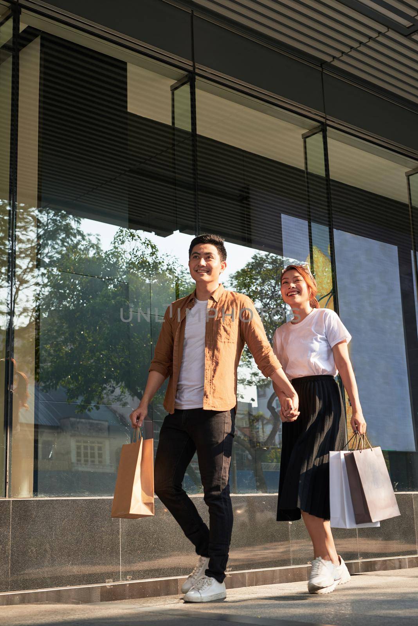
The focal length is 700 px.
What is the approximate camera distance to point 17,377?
4.64m

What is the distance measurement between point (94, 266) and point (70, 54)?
1.74 metres

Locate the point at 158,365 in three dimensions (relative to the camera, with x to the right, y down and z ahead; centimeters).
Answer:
(-29, 30, 406)

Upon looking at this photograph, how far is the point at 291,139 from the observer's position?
716cm

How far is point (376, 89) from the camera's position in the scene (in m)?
7.84

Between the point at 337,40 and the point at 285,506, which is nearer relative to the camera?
the point at 285,506

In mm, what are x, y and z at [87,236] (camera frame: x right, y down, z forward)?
(-915, -574, 5270)

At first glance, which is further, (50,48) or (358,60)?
(358,60)

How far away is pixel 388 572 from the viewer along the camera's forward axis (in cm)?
602

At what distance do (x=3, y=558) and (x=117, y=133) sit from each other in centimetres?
335

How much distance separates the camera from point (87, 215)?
532cm

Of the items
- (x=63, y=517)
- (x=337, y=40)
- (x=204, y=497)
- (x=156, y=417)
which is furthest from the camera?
(x=337, y=40)

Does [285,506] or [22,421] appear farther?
[22,421]

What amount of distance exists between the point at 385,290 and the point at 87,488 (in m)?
4.31

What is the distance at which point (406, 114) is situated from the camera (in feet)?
27.0

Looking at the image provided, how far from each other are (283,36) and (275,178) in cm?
139

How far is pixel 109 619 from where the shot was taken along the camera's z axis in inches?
115

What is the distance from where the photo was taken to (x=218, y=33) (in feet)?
21.7

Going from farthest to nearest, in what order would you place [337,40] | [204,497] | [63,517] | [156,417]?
[337,40]
[156,417]
[63,517]
[204,497]

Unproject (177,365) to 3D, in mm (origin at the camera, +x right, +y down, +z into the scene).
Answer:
(-177, 292, 3898)

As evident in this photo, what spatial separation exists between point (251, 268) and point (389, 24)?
2702 mm

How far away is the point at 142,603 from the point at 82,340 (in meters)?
1.90

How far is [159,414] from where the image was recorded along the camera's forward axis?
534 cm
